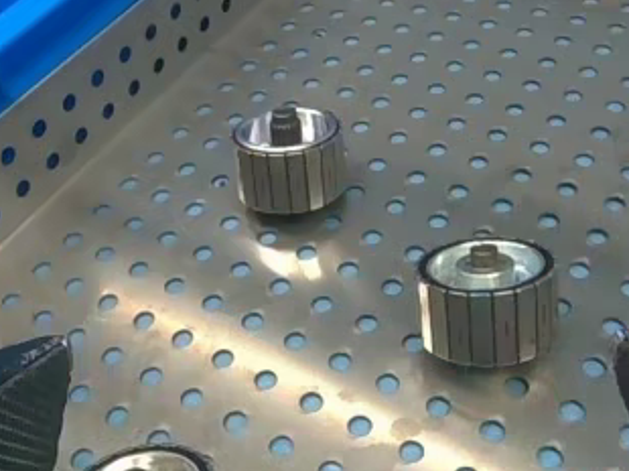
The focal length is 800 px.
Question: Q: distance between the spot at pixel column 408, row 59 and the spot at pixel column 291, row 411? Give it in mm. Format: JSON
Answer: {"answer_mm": 174}

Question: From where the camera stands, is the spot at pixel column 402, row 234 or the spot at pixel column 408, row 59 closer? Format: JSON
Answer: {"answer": "spot at pixel column 402, row 234"}

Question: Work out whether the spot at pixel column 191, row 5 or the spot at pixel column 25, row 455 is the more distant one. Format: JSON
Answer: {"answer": "spot at pixel column 191, row 5"}

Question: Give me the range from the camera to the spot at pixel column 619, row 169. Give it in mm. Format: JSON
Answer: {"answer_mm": 290}

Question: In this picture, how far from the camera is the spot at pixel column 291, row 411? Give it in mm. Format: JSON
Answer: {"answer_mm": 230}

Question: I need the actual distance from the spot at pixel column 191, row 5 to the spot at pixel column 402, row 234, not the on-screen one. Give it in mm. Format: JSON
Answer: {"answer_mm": 144}

